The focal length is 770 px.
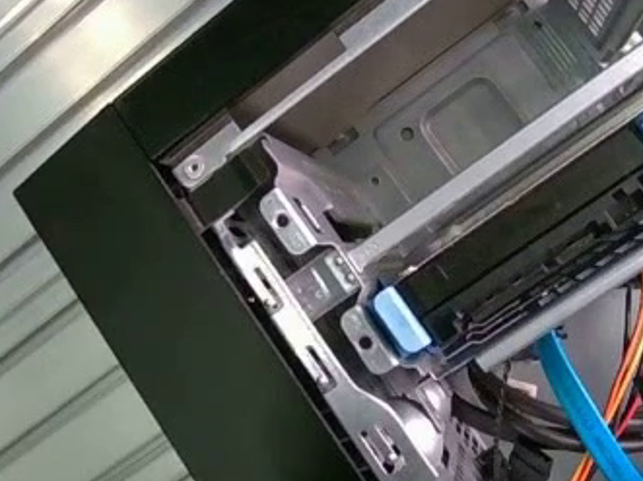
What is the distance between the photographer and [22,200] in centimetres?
19.1

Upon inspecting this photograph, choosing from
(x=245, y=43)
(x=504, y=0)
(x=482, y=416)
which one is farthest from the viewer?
(x=504, y=0)

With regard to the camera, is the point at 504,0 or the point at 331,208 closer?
the point at 331,208

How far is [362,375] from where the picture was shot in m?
0.192

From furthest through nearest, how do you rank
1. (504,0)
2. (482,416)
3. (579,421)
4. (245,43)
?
(504,0)
(482,416)
(579,421)
(245,43)

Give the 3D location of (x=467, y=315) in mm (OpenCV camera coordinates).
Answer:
(35, 18, 188)

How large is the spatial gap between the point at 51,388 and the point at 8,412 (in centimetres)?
2.8

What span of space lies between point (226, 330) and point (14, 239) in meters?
0.251

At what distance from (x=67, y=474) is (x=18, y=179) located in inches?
6.04

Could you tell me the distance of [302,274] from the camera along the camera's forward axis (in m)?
0.196

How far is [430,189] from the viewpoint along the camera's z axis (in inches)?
13.43

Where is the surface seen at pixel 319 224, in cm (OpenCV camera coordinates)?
(-0.1, -0.4, 21.3)

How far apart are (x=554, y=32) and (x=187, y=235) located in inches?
8.51

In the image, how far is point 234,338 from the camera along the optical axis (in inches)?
7.08

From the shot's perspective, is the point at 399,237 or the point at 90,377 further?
the point at 90,377

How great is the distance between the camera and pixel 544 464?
0.874 feet

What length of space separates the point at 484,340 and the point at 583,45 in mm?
183

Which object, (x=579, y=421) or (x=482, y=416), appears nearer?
(x=579, y=421)

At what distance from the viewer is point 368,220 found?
0.987ft

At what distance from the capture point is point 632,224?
181 millimetres

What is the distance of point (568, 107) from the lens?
18.2 centimetres

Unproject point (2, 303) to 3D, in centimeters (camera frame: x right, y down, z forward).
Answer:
(-16.6, 3.3, 39.1)

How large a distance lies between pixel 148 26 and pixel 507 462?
0.258m
